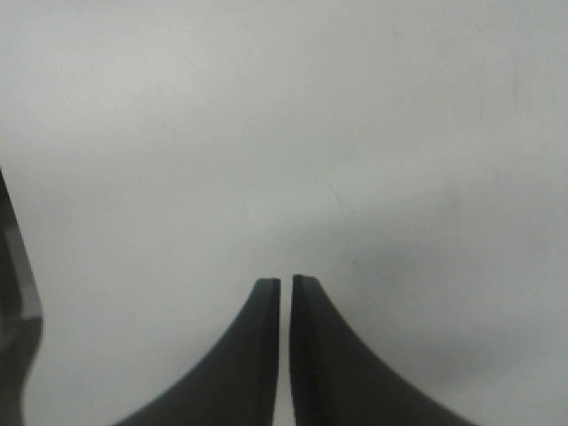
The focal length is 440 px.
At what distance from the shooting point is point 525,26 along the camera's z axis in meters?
0.223

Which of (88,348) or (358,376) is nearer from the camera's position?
(358,376)

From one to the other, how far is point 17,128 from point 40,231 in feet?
0.170

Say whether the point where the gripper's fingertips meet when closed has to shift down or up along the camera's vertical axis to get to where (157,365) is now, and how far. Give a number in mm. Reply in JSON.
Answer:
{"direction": "down", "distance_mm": 57}

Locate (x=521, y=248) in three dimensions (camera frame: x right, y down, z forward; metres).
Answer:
(0.125, 0.028, 0.236)

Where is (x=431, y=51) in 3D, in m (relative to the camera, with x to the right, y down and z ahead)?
(0.073, -0.072, 0.222)

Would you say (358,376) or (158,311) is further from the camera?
(158,311)

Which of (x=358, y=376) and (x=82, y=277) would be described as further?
(x=82, y=277)

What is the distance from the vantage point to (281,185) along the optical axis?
22.5cm

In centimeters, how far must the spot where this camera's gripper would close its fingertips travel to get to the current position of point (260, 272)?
11.1

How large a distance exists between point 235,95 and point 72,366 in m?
0.164

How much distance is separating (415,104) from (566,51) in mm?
81

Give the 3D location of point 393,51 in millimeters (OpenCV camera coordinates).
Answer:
(54, -71, 221)

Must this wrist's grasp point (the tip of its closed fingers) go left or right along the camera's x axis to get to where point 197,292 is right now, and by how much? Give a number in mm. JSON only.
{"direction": "left", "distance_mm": 45}

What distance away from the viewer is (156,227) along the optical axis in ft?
0.739

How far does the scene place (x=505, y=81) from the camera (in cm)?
22.6

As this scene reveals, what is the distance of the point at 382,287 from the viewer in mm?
234

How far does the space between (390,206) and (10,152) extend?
192 millimetres

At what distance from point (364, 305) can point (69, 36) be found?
0.652ft

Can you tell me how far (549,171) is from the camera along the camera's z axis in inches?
9.14

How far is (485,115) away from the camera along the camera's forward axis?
0.227m

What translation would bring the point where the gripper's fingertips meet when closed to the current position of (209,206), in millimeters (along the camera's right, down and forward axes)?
(-38, -26, 104)

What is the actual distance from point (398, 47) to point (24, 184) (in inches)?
7.79

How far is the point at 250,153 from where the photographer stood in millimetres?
223

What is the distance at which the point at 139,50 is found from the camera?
0.708ft
